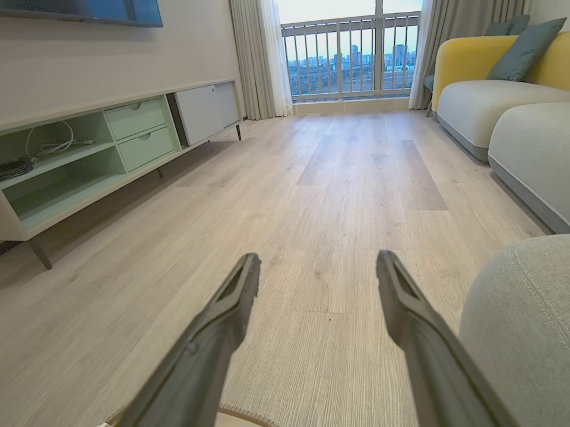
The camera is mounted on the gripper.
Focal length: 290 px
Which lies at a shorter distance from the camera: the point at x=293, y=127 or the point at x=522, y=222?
the point at x=522, y=222

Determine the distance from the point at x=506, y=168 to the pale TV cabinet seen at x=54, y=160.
1.92 meters

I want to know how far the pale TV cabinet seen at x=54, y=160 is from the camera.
1.27 meters

